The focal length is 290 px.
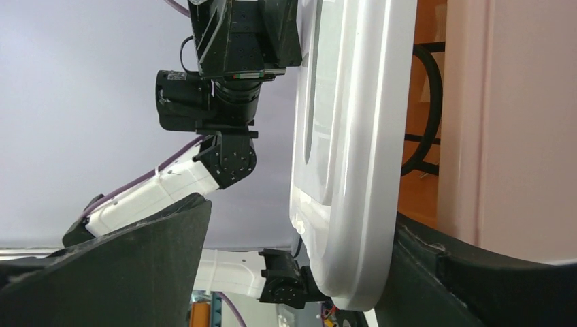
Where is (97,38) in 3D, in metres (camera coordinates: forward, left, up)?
(0.507, 0.329, 0.216)

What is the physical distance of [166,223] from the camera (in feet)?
0.322

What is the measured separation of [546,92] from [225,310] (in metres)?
1.150

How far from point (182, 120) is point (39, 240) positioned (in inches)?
27.02

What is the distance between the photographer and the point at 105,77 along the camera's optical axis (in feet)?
1.789

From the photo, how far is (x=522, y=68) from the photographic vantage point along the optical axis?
0.123 meters

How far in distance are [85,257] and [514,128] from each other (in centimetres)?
15.8

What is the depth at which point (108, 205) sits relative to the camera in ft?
1.262

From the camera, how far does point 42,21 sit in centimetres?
48.3

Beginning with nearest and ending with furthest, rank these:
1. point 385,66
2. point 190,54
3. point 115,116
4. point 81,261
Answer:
1. point 81,261
2. point 385,66
3. point 190,54
4. point 115,116

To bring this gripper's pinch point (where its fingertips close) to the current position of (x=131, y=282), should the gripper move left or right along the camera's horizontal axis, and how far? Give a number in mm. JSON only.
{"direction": "left", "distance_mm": 38}

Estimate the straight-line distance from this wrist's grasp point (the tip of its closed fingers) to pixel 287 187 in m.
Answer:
0.633

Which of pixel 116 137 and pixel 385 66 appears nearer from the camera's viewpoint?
pixel 385 66

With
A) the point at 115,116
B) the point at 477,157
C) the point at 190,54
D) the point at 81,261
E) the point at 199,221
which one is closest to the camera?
the point at 81,261

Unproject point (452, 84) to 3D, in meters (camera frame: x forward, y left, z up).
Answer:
(0.115, -0.065, 0.031)

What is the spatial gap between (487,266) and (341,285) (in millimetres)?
55

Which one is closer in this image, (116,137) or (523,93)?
(523,93)

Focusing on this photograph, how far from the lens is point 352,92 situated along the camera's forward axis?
3.66 inches

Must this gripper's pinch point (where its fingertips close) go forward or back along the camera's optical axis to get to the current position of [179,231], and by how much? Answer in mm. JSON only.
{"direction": "back", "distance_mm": 41}

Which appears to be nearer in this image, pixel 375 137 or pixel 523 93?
pixel 375 137

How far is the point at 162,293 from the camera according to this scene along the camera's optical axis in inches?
3.69

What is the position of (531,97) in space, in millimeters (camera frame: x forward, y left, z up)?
(125, -106, 28)

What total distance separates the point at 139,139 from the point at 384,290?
0.634 m

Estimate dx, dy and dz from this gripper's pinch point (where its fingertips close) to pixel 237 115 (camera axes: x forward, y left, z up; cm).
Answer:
(20.7, 5.7, 7.5)

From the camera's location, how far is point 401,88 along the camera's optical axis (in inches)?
3.47

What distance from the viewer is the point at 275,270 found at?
1.622 feet

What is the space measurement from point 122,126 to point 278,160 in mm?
350
